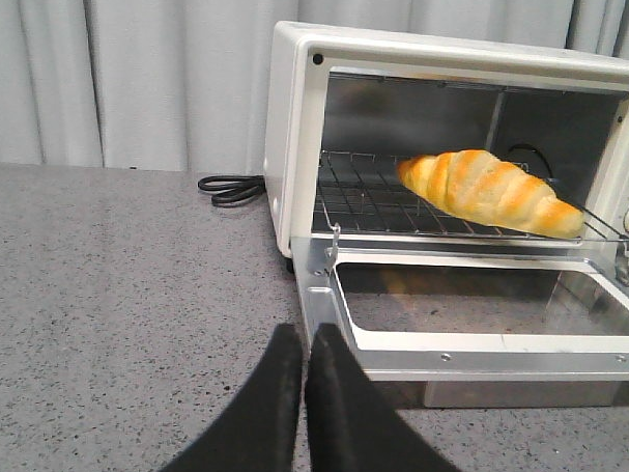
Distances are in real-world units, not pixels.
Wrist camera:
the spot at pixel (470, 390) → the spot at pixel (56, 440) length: 239 millimetres
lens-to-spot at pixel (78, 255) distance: 454 millimetres
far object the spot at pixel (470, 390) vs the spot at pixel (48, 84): the spot at pixel (48, 84)
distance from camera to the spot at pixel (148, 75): 625 millimetres
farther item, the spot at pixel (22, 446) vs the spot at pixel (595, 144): the spot at pixel (595, 144)
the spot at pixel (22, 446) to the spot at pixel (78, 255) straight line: 211 millimetres
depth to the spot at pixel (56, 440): 278 millimetres
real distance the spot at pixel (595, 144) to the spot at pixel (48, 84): 606 millimetres
